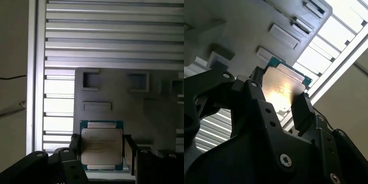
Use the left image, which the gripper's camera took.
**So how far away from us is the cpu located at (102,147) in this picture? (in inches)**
6.1 inches

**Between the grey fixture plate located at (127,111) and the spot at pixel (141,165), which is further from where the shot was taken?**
The grey fixture plate located at (127,111)

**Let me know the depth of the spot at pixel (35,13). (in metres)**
0.320 metres

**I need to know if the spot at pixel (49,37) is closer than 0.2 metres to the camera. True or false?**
False

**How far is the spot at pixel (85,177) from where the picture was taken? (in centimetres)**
8.2 centimetres

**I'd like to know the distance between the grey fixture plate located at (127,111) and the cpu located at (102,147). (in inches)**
6.9 inches

